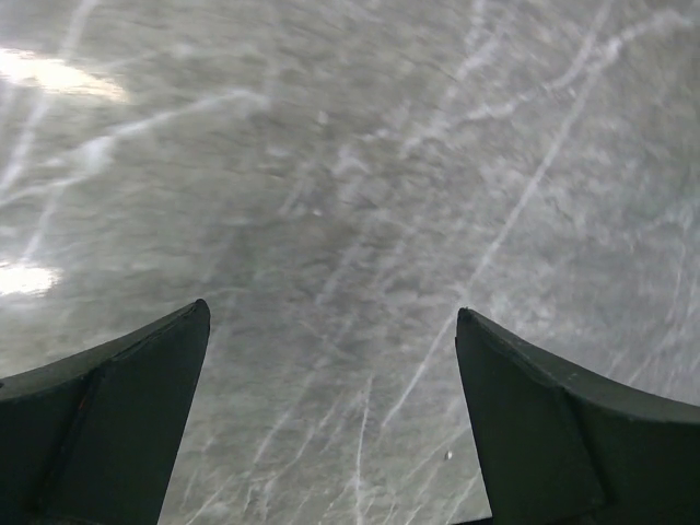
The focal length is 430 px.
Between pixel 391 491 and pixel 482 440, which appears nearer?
pixel 482 440

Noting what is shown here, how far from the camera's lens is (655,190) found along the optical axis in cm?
40.9

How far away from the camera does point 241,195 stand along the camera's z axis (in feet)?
0.80

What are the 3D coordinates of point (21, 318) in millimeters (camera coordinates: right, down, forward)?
(-164, 27, 212)

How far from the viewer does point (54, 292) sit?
215mm

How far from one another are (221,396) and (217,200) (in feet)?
0.40

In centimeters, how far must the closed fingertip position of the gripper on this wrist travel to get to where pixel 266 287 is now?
12.2

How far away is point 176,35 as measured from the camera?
0.21 meters

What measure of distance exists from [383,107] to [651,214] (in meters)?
0.31

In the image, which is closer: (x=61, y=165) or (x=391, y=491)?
(x=61, y=165)

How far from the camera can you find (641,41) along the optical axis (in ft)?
1.16

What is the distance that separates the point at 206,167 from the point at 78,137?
6.1cm

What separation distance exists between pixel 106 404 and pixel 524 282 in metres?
0.34

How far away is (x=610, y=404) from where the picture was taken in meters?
0.07

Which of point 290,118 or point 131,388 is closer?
point 131,388

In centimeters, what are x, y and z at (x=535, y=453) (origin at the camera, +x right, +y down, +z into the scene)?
(3.8, 3.8, 8.6)

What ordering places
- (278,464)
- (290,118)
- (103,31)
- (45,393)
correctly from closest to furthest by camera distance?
(45,393) < (103,31) < (290,118) < (278,464)

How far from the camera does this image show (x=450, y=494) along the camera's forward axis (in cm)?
37.9

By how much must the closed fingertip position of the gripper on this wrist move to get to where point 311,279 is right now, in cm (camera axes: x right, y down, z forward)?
(-1.8, -0.9, 12.5)

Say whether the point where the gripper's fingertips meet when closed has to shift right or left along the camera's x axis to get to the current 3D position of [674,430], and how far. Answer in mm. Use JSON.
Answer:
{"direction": "right", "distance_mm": 45}

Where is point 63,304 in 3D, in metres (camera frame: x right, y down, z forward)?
(-0.147, 0.020, 0.219)

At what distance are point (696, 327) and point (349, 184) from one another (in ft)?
1.60

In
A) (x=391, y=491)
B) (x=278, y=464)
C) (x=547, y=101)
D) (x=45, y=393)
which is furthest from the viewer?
(x=391, y=491)

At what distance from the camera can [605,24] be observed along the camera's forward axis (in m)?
0.33

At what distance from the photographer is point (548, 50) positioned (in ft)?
1.03

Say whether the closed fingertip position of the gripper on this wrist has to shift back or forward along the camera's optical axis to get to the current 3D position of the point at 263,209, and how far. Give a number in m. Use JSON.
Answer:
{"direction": "forward", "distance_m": 0.102}

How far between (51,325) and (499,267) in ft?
0.99
